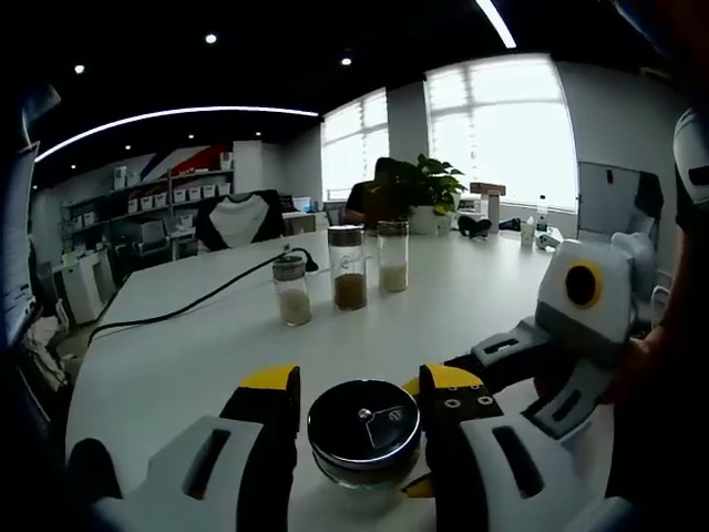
(1) The tabletop at column 199, row 344 vs the point at column 402, row 123: is the first one nearer the camera? Yes or no?
Solution: Yes
(2) Between the point at column 319, row 378 and the point at column 509, row 203, which is further from where the shot was taken?
Solution: The point at column 509, row 203
(3) So how far away from us is the point at column 546, row 195 in this picture? [centimeters]
Solution: 172 cm
(4) how far is the tabletop at column 199, row 344 from the point at column 546, row 195 in real life
[centimeters]
Solution: 265 cm
(5) distance from camera to the point at column 430, row 282? [centimeters]
Solution: 46 cm
(6) Is the point at column 557, row 214 nearer the camera than the point at column 338, row 194, or is it the reverse?
Solution: The point at column 557, row 214
(7) Any idea how far the point at column 402, row 123 is from the point at column 557, row 214? [centimeters]
Solution: 220 cm
